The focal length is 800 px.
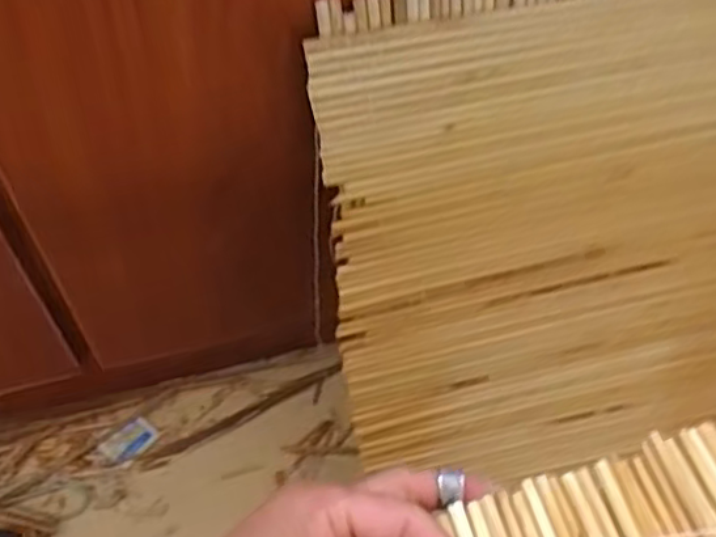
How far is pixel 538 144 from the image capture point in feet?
1.971

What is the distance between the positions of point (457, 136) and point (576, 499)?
32.5 centimetres

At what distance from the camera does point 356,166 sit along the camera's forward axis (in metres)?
0.572

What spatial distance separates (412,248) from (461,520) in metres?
0.316

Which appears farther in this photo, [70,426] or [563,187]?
[70,426]

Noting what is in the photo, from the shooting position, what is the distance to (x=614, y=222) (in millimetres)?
647

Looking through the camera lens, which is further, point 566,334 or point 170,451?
point 170,451

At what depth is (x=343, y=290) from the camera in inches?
24.13

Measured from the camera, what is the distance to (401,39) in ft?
1.766

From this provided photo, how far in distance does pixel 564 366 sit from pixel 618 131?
0.693ft

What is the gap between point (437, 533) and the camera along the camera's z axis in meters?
0.299

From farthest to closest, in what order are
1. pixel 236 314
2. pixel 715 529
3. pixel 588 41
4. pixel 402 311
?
1. pixel 236 314
2. pixel 402 311
3. pixel 588 41
4. pixel 715 529

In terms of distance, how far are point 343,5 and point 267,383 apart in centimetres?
45.8

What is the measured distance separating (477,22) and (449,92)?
0.051m

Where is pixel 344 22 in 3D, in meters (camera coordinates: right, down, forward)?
(-0.008, -0.162, 0.528)

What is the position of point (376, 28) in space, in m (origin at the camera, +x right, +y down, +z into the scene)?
(0.013, -0.163, 0.543)

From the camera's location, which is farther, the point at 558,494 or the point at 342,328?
the point at 342,328

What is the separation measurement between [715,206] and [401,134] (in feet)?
0.944

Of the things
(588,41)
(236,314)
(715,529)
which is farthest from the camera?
(236,314)

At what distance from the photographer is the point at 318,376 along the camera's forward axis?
86.4 centimetres

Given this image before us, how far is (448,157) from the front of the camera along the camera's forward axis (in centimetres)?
58.8

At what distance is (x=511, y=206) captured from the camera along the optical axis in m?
0.618

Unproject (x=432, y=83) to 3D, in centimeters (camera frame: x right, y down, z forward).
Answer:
(5.2, -13.0, 55.9)
